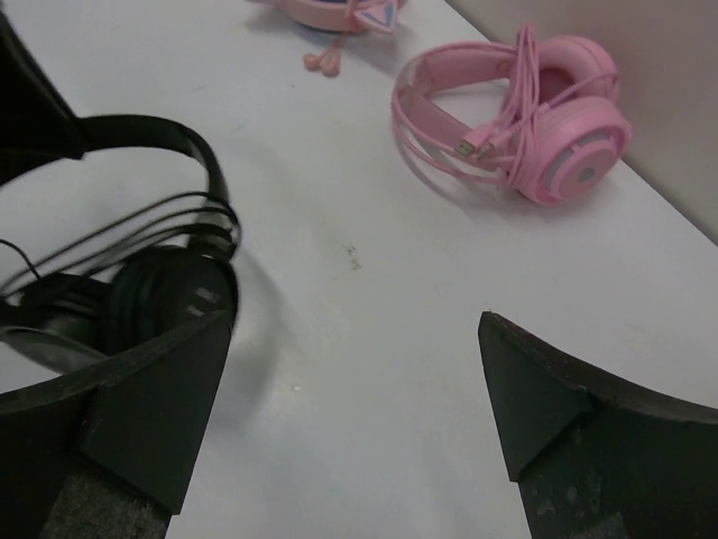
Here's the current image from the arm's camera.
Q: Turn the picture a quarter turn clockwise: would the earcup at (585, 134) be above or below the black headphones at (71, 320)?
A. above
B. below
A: B.
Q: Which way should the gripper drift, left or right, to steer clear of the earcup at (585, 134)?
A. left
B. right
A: A.
